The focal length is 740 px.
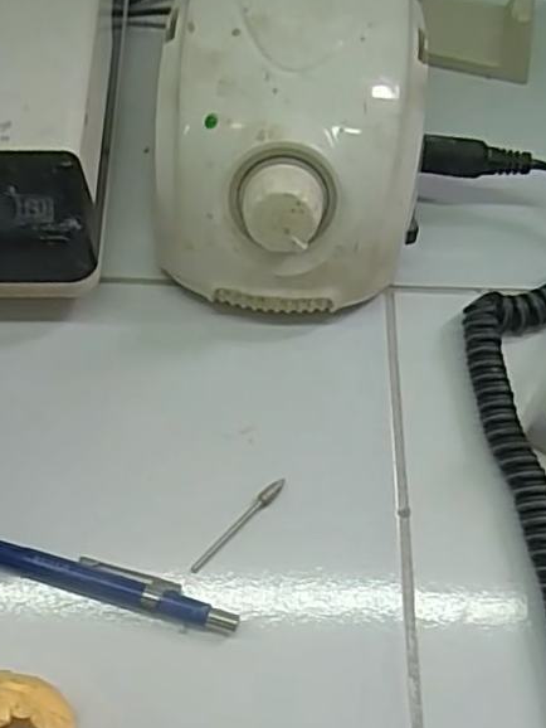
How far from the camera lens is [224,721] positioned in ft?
0.761

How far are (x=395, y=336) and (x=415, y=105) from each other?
8.9 centimetres

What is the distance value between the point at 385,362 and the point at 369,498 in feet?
0.190

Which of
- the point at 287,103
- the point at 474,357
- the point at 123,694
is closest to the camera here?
the point at 123,694

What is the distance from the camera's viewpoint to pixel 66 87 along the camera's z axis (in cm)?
26.7

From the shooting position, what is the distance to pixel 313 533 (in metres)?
0.262

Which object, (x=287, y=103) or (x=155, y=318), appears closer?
(x=287, y=103)

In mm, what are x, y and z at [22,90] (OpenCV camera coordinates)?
(-90, -98, 265)

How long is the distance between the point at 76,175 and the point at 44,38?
63 mm

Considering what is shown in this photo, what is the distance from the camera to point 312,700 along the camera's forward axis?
236mm

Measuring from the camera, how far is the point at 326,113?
0.847 ft

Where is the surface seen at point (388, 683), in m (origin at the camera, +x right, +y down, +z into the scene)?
(0.038, 0.105, 0.240)

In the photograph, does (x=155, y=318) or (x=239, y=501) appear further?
(x=155, y=318)

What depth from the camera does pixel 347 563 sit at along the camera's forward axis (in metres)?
0.258

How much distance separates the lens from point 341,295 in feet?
0.940

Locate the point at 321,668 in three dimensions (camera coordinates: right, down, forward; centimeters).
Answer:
(1.6, 10.1, 24.1)

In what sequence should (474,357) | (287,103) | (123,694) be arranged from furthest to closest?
(474,357) → (287,103) → (123,694)

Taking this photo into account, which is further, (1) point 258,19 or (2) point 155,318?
(2) point 155,318

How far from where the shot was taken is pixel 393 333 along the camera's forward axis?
30.4 centimetres

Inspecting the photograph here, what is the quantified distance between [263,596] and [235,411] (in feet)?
0.230

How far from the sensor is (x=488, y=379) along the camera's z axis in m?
0.284

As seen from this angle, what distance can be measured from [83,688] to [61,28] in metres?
0.237
